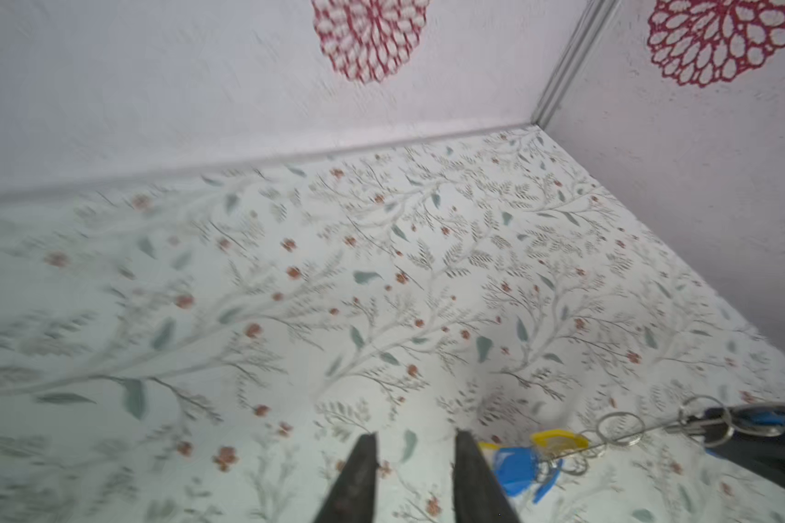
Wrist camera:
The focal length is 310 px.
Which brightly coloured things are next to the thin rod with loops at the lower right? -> Blue and yellow pieces
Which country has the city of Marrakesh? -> Morocco
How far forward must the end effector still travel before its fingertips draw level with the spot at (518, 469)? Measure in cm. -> 8 centimeters
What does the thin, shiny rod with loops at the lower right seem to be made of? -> Metal
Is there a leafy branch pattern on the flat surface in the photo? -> Yes, the surface is printed with leafy branches.
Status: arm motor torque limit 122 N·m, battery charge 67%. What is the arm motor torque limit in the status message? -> 122 N·m
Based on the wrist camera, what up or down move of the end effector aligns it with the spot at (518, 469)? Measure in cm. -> down 14 centimeters
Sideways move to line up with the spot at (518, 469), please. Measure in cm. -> right 8 centimeters
